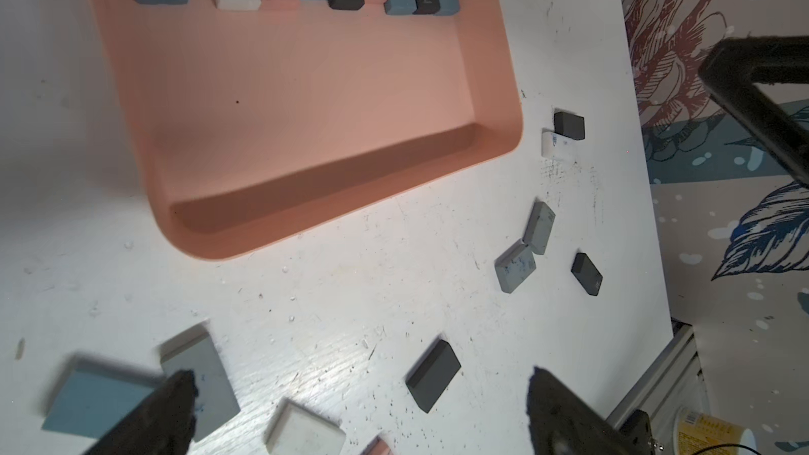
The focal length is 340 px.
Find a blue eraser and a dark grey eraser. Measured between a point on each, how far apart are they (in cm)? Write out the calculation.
Blue eraser: pixel (399, 5), depth ≈ 25.9 cm
Dark grey eraser: pixel (430, 379), depth ≈ 25.6 cm
Offset across the image ≈ 26.5 cm
Depth offset = 25.9 - 25.6 = 0.3 cm
Straight-line distance = √(offset across the image² + depth offset²) = √(26.5² + 0.3²) = 26.5 cm
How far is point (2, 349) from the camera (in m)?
0.148
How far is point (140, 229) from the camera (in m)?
0.176
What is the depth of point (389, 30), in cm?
26.4
